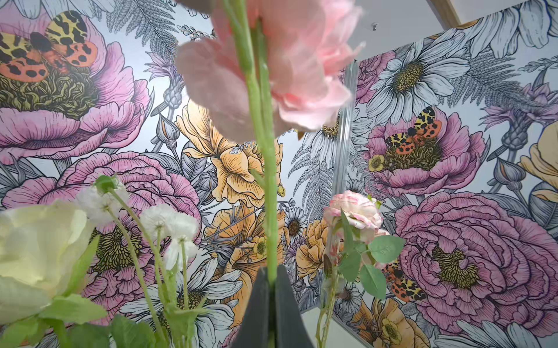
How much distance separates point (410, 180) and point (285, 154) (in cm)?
41.0

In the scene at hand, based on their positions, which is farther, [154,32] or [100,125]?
[154,32]

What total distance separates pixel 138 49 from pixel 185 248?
0.410 meters

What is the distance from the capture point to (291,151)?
0.685 m

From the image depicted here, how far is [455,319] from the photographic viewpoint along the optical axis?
1.706ft

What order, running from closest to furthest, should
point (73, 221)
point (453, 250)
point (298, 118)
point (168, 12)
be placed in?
point (298, 118)
point (73, 221)
point (168, 12)
point (453, 250)

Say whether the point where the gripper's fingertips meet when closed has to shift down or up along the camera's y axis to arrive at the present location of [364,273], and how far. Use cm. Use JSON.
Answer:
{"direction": "down", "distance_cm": 8.4}

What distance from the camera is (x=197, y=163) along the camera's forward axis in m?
0.506

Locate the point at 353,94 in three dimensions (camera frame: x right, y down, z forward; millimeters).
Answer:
(340, -283, 812)

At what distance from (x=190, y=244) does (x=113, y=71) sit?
0.372 m

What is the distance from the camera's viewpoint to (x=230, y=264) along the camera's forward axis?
57.3 cm

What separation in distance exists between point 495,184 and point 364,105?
436 mm

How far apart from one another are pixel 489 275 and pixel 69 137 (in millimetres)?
969

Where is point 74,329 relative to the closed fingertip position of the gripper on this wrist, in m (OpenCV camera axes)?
(-0.130, 0.050, 0.036)

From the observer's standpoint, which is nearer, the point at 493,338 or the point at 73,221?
the point at 73,221

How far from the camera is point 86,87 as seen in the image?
1.241 feet

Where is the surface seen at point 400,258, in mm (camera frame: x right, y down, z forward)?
(417, 276, 633)

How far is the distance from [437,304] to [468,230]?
0.215m

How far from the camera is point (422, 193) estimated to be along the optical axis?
1.964ft

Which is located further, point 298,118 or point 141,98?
point 141,98

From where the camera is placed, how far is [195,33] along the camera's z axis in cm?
48.8

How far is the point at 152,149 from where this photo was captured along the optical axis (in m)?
0.447

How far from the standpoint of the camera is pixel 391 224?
26.08 inches

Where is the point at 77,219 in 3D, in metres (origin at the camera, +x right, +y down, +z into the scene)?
(-0.135, 0.034, 0.136)

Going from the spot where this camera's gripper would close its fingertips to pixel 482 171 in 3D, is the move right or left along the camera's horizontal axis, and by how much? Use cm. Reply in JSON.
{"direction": "right", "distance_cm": 54.2}

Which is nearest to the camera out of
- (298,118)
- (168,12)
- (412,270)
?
(298,118)

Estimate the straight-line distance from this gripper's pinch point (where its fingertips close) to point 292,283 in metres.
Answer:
0.724
